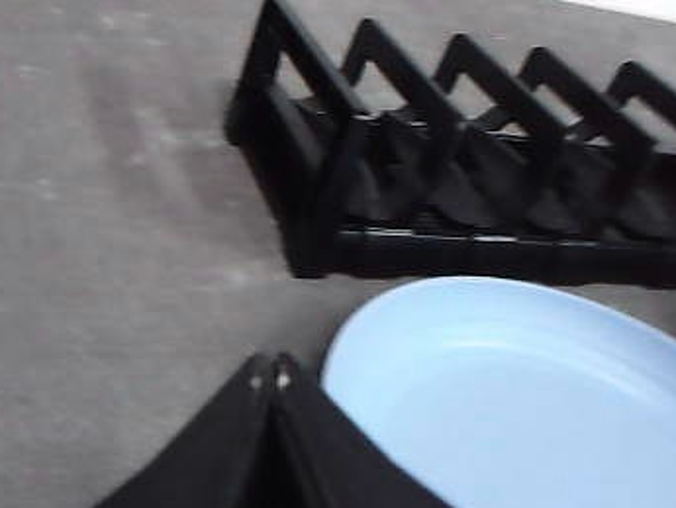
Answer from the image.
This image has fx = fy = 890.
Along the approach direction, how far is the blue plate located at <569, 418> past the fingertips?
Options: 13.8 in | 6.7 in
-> 6.7 in
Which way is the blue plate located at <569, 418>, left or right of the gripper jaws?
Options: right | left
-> right
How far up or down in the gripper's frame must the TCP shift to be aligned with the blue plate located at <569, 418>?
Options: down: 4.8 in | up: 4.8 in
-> down: 4.8 in
